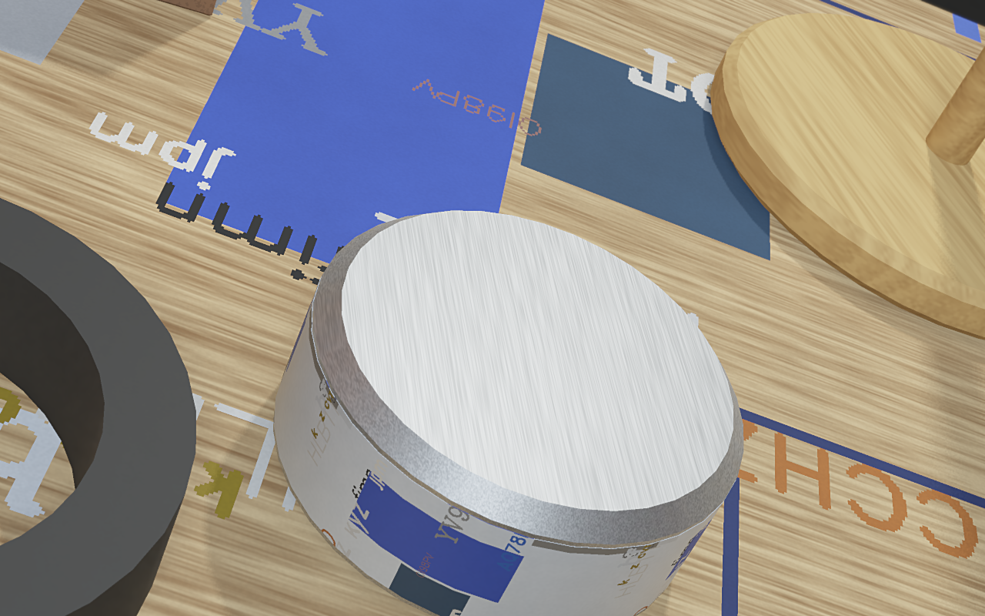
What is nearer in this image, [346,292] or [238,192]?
[346,292]

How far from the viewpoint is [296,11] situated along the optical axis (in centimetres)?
43.3

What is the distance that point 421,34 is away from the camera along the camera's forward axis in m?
0.446

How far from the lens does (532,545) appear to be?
11.07 inches

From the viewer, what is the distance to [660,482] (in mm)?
294

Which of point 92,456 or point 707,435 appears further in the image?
point 707,435

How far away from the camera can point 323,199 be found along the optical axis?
1.242ft

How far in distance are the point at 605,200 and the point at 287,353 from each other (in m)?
0.113

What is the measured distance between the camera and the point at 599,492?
28.7 cm

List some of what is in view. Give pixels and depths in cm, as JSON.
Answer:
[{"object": "can", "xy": [504, 420], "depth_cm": 29.2}]

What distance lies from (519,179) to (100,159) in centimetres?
10.4

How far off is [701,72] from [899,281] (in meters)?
0.097

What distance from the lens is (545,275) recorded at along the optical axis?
32.7 centimetres

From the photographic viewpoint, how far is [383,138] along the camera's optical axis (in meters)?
0.405

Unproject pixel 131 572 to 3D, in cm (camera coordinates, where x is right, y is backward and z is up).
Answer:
(-5.4, -25.4, -4.0)

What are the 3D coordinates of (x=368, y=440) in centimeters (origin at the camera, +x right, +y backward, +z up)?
(-2.1, -28.3, -2.2)

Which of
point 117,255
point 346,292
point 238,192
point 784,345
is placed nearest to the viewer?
point 346,292

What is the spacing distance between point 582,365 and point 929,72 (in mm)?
241
